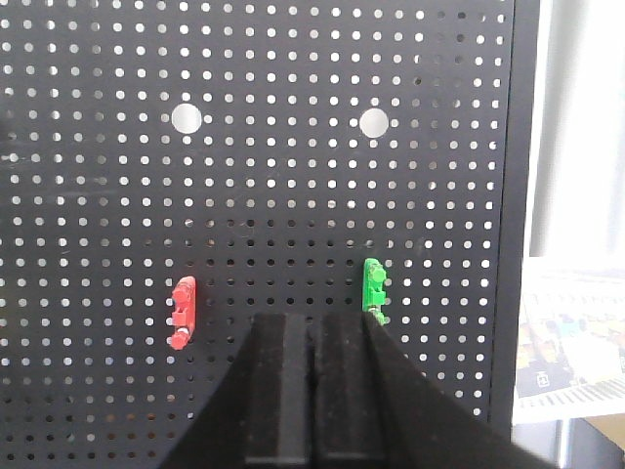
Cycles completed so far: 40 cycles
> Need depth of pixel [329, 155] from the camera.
38.6 centimeters, roughly.
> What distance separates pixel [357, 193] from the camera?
Estimated at 39.2 centimeters.
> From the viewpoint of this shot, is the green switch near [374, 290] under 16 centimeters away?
No.
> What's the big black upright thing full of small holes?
A perforated panel, like a pegboard.
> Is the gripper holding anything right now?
No, it doesn't appear to be holding anything.
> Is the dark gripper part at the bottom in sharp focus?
No, it's blurry.
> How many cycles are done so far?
40 cycles have been completed so far.
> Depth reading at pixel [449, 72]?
Somewhere near 38.8 centimeters.
